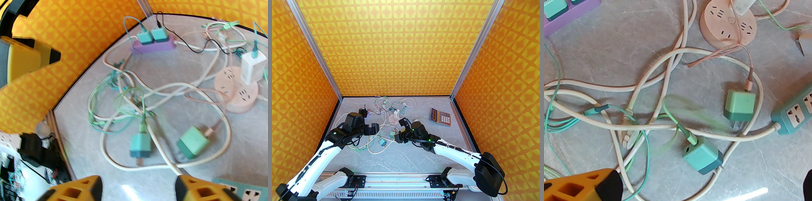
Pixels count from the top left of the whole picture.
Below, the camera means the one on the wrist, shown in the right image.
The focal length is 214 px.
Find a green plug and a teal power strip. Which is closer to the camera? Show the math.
Green plug: at (740, 105), depth ≈ 31.5 cm
Teal power strip: at (800, 111), depth ≈ 35.5 cm
Compare the depths: 31.5 < 35.5
Answer: green plug
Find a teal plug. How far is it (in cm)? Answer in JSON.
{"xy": [702, 156], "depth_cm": 28.0}
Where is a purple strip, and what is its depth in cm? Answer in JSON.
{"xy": [564, 16], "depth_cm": 27.6}
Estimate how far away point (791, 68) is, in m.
0.412
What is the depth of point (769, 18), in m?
0.431
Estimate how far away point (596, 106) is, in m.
0.277
